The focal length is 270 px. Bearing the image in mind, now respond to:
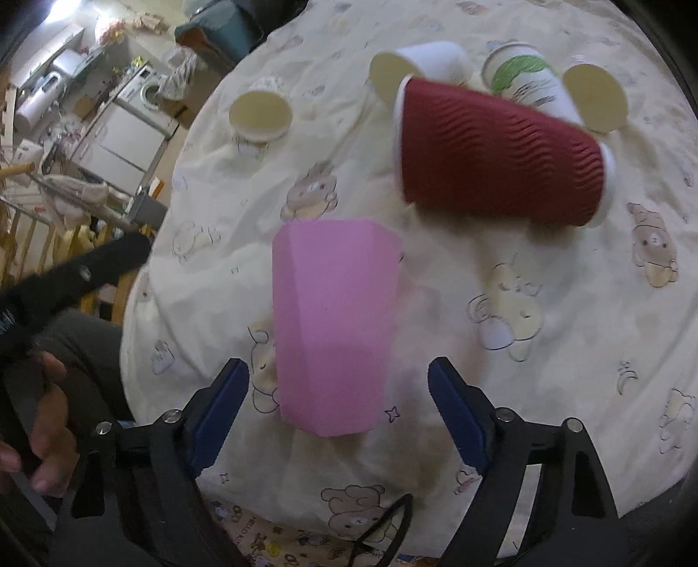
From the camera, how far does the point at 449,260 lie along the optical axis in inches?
5.91

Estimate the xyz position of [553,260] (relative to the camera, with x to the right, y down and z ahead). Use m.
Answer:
(0.132, -0.018, 0.125)

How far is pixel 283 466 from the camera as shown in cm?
14.9

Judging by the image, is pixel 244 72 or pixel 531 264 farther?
pixel 244 72

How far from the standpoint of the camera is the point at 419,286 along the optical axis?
0.154 metres

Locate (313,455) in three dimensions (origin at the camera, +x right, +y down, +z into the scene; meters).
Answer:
(-0.016, 0.104, 0.146)

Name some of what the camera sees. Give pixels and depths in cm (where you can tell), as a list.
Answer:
- green-print cup [524, 79]
- small cup [596, 98]
- cartoon-print bedspread [545, 393]: 10.4 cm
- patterned cup [261, 111]: 23.7 cm
- white cup [419, 66]: 14.0 cm
- pink cup [334, 323]: 10.9 cm

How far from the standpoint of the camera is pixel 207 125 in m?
0.287

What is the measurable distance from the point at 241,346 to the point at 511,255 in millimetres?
180

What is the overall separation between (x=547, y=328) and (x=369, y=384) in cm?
10.2

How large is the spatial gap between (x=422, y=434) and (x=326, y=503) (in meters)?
0.080

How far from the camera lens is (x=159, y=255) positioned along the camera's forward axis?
0.236 metres

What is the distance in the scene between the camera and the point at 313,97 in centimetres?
26.6

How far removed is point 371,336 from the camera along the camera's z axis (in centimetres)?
11.3

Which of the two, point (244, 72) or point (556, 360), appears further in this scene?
point (244, 72)

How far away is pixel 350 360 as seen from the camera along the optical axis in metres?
0.110

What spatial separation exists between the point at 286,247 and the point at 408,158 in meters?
0.073

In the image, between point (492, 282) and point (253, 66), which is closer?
point (492, 282)
